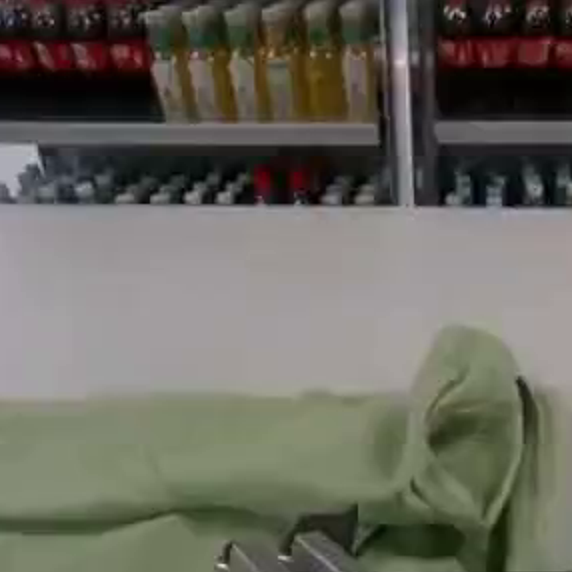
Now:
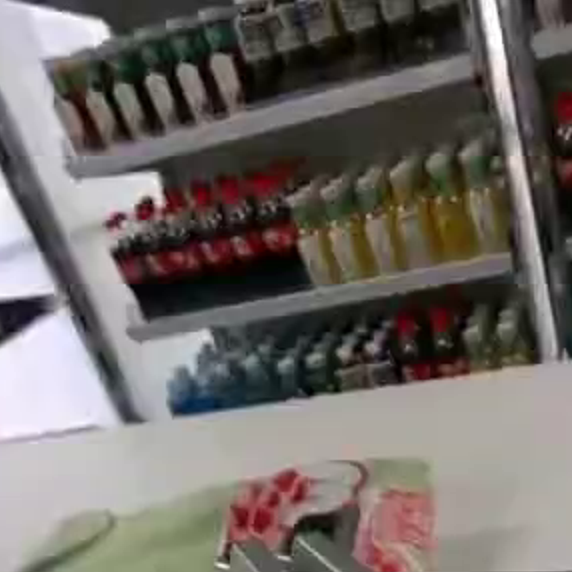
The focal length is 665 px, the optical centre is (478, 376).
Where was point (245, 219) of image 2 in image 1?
[90, 25]
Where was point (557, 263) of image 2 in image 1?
[425, 145]
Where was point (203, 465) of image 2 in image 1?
[23, 247]
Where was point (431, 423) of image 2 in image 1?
[269, 240]
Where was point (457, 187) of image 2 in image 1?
[333, 43]
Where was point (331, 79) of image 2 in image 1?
out of view
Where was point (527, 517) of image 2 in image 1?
[343, 315]
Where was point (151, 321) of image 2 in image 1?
out of view
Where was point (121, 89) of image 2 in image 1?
out of view
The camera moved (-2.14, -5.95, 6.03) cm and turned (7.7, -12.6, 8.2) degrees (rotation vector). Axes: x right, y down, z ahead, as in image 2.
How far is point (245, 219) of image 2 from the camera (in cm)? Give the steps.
Same point in image 1: (90, 25)
Lens distortion: too large to triangulate
Depth: about 136.0 cm
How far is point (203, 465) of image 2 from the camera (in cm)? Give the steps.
Same point in image 1: (23, 247)
Lens distortion: too large to triangulate
Depth: about 58.1 cm
